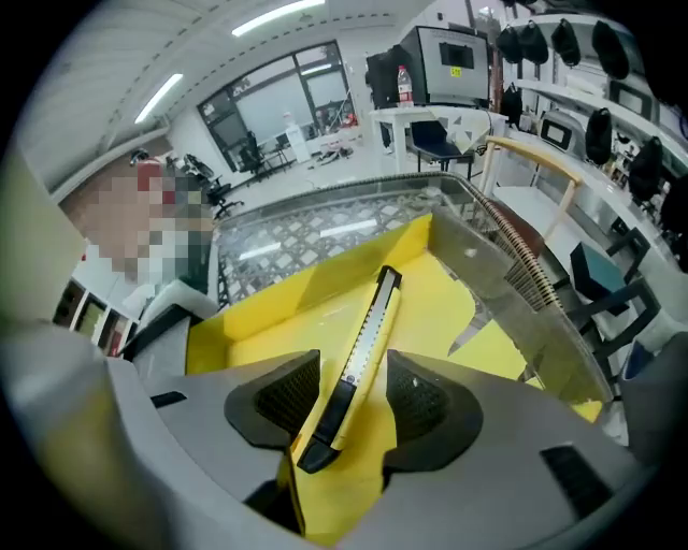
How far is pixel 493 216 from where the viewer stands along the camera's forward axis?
6.84 inches

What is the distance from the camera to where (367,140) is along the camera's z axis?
2.82 metres

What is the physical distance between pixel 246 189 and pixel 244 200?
80.7cm

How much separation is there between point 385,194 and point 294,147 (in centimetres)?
389.3

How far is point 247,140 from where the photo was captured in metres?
2.65

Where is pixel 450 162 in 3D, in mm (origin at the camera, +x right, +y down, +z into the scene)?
(946, -1049, 1214)

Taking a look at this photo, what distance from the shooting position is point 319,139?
9.857 ft

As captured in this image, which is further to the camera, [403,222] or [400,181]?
[400,181]

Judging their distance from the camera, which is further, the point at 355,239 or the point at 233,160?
the point at 233,160

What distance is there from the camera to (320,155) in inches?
122.74

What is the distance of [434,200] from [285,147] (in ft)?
14.41

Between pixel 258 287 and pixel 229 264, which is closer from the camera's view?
pixel 258 287

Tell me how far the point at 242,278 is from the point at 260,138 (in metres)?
4.67

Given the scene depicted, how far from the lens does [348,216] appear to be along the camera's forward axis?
0.25 metres

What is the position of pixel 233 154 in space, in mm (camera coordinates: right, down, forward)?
(-2885, -2950, 2945)

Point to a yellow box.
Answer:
[452, 310]

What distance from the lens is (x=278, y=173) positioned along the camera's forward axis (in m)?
3.12

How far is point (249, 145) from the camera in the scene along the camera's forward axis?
2.68 m
